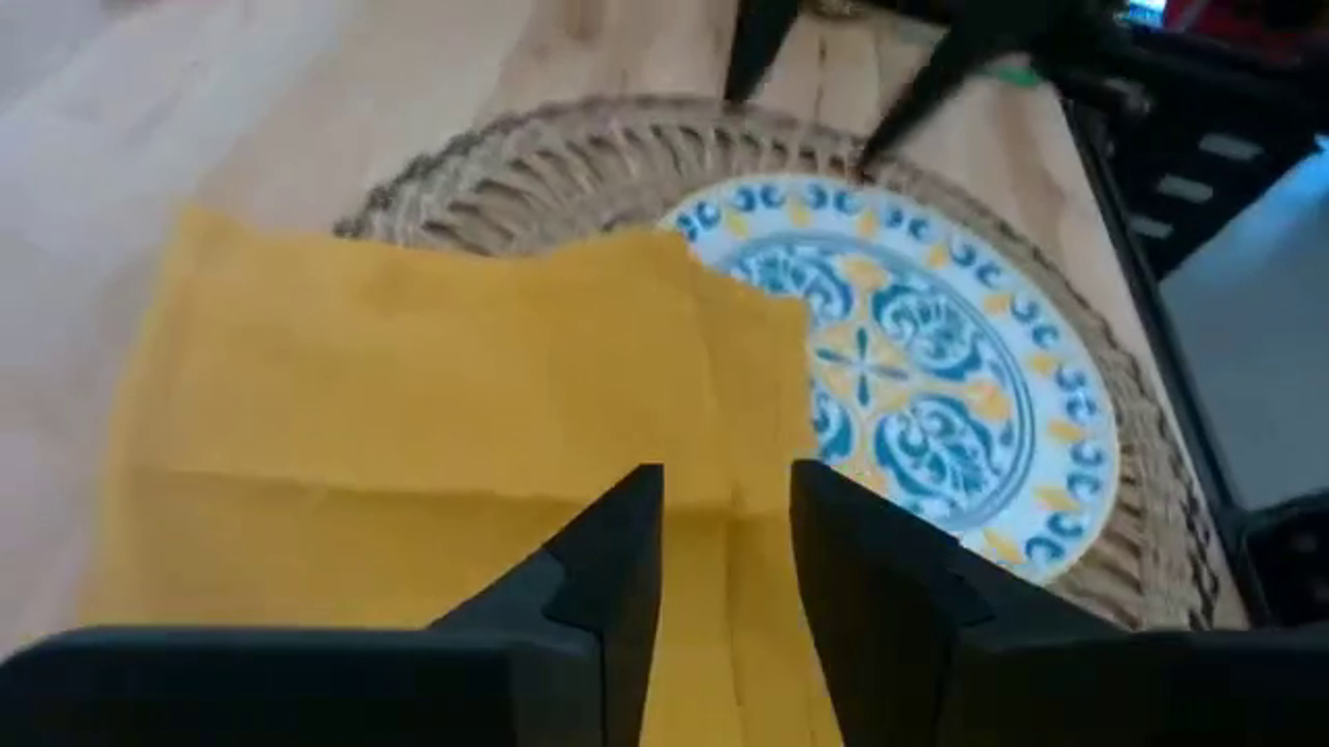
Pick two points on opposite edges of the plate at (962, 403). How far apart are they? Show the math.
Real size ≈ 20.7 cm
Opposite edges: (671, 211), (1116, 478)
Size in the image = √((1116 - 671)² + (478 - 211)²) = 519 px
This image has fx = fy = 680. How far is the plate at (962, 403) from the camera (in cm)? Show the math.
Depth = focal length × real size / size in the image = 680 × 20.7 / 519 = 27.1 cm
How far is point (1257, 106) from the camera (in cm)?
51.8
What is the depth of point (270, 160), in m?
0.294
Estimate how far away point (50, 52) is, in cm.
30.4
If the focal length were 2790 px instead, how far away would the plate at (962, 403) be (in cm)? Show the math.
Depth = focal length × real size / size in the image = 2790 × 20.7 / 519 = 111.3 cm
